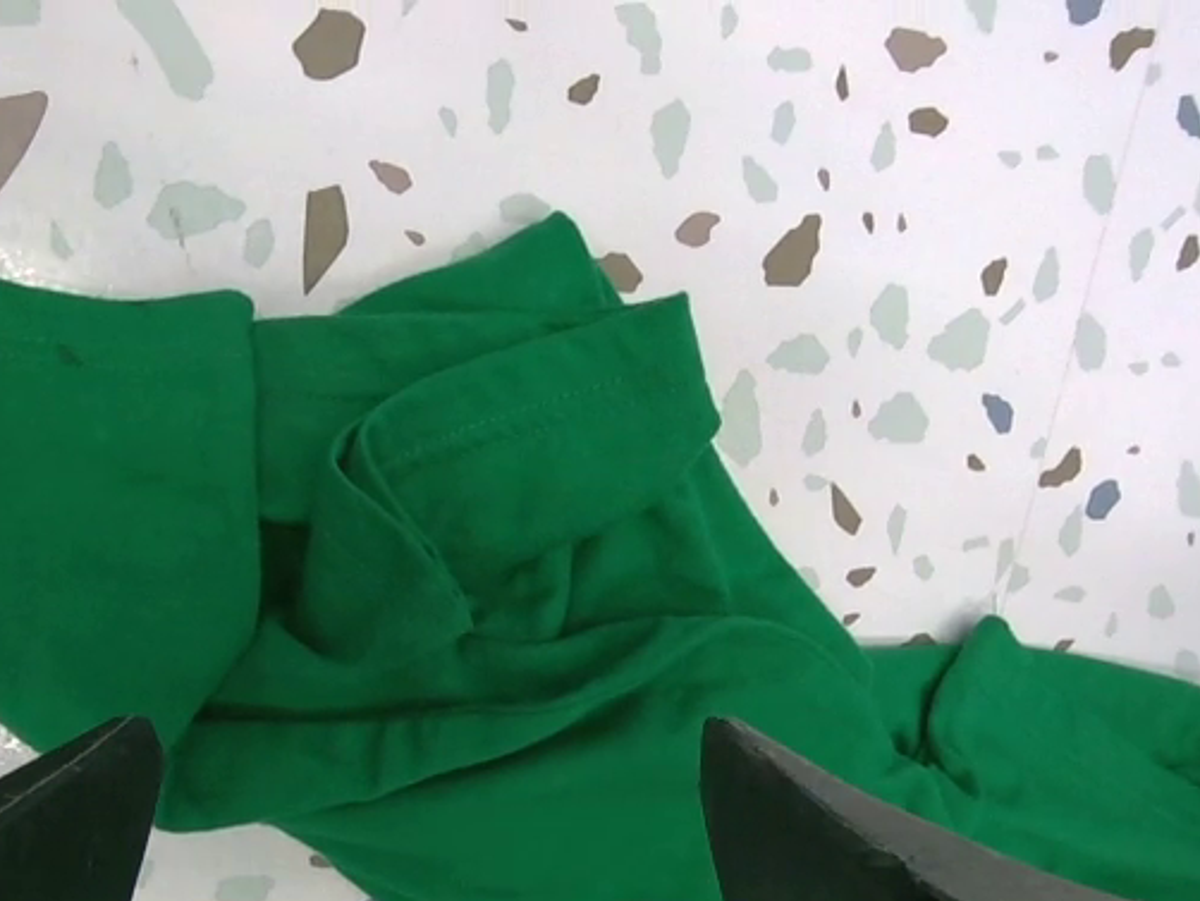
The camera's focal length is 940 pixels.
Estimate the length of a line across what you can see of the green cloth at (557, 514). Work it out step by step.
True span ≈ 16.1 cm
Edge pixels: (339, 867), (687, 307)
Span in the image = sqrt((687 - 339)^2 + (867 - 307)^2) = 659 px
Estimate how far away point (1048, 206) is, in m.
0.294
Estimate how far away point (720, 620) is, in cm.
24.1
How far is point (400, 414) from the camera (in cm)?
20.8
